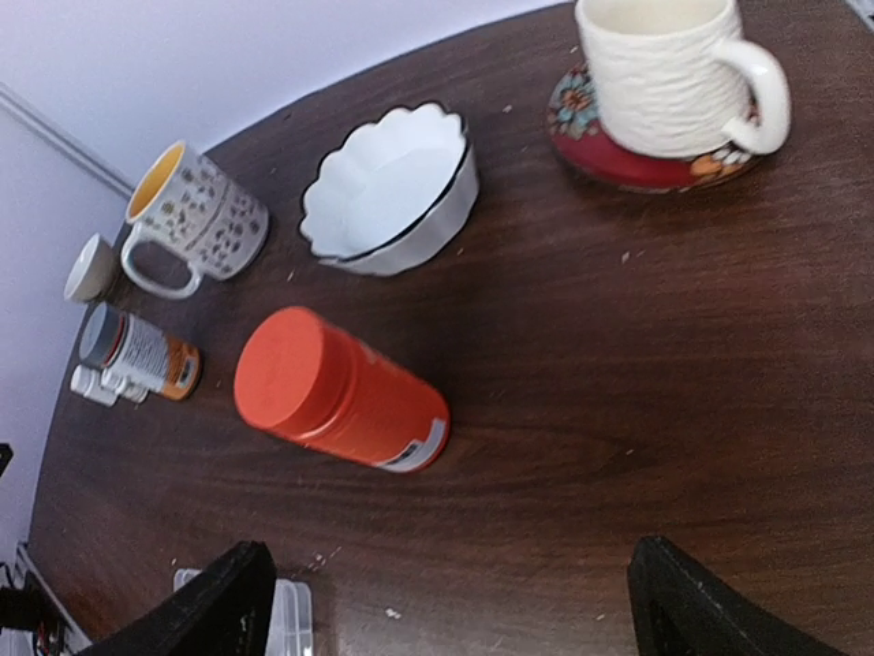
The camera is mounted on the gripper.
> To come at the labelled bottle at (123, 345) from its side facing away from the gripper, should you approach it from its left or right, in the camera's view?
Left.
> From the camera's view, which side of the gripper is the orange bottle at (310, 386) not on, left or right?
Right.
> If the robot finishes with the labelled bottle at (123, 345) and moves on to the orange bottle at (310, 386), is its sideways motion in the image to the right or left?
Right.
> Relative to the labelled bottle at (123, 345), does the orange bottle at (310, 386) belong to the background or the foreground of the shot?
The foreground.
> A shout from the camera bounces off each object. Which of the labelled bottle at (123, 345) or the orange bottle at (310, 386) sends its echo back slower?
The labelled bottle.
